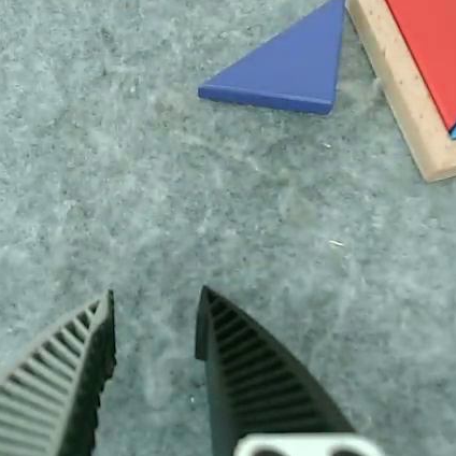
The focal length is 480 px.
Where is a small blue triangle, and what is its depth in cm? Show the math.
Position in the image: (290, 72)
Edges: (269, 41), (316, 112)
Size in the image = √((316 - 269)² + (112 - 41)²) = 85 px
Actual size ≈ 3.1 cm
Depth = focal length · actual size / size in the image = 480 · 3.1 / 85 = 17.5 cm
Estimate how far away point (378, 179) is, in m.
0.17
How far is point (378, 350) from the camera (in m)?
0.15
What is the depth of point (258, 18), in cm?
18.8
